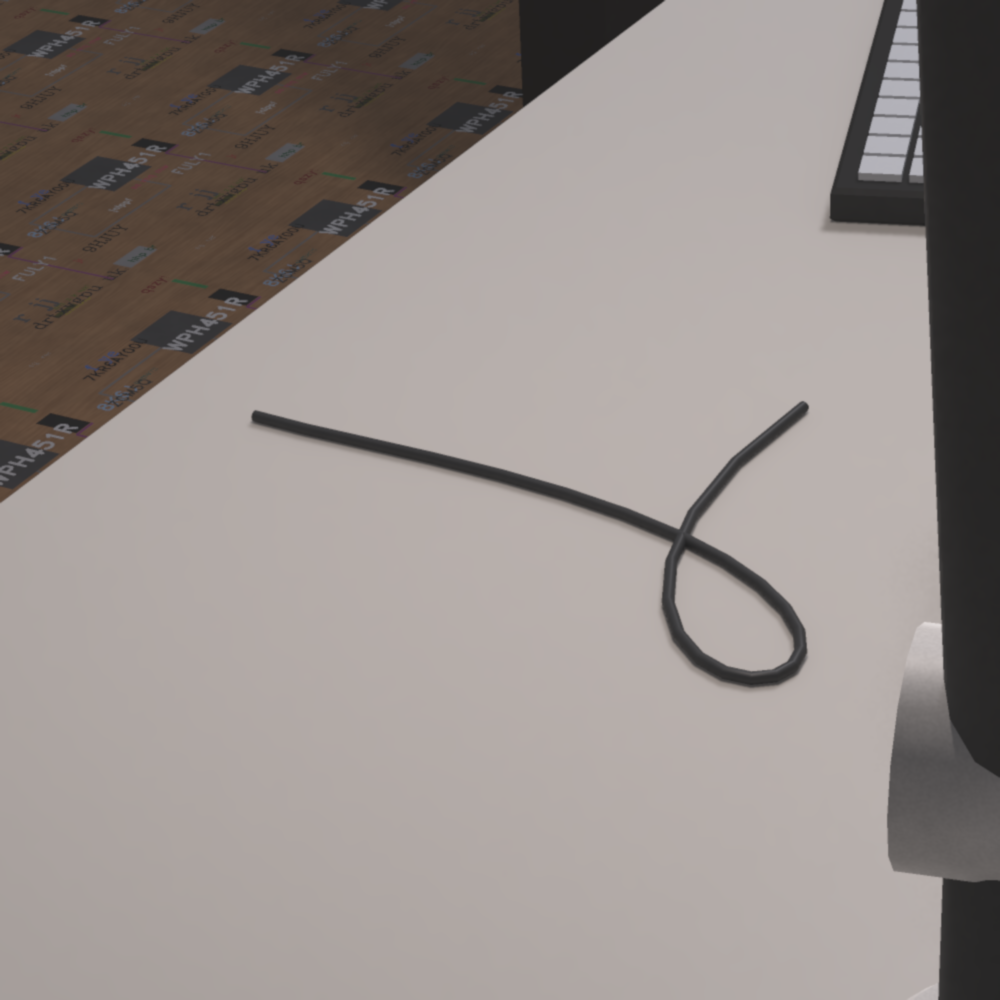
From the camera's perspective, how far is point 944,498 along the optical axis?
594 millimetres

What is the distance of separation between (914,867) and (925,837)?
14 millimetres

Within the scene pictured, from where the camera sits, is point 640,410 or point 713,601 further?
point 640,410

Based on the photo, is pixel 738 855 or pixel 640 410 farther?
pixel 640 410

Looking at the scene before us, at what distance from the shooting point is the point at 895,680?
90.3cm

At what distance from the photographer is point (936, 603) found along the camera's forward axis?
939 millimetres

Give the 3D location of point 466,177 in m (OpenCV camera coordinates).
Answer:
(-0.013, -0.126, 1.227)

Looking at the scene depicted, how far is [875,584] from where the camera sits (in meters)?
0.950

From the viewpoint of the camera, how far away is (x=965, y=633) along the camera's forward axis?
2.019 ft

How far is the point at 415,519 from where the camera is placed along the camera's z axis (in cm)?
99.5

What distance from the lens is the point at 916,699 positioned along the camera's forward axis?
0.649 meters

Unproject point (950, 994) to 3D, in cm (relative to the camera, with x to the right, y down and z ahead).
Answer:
(9.8, 10.8, 68.7)

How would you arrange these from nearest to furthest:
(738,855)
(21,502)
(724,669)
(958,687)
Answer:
(958,687), (738,855), (724,669), (21,502)

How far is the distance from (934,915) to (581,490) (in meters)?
0.244

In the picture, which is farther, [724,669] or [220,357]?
[220,357]

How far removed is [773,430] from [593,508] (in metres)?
0.074

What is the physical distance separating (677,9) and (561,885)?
0.639 m

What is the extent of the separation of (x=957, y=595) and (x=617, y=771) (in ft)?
0.888

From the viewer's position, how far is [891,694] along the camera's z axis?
0.897 metres

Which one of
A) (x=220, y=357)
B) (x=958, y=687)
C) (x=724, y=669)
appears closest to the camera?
(x=958, y=687)

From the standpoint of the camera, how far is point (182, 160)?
365.9 centimetres

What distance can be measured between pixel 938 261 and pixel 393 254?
24.97 inches

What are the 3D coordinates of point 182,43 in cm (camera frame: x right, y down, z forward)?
(-40.2, -57.9, 398.6)
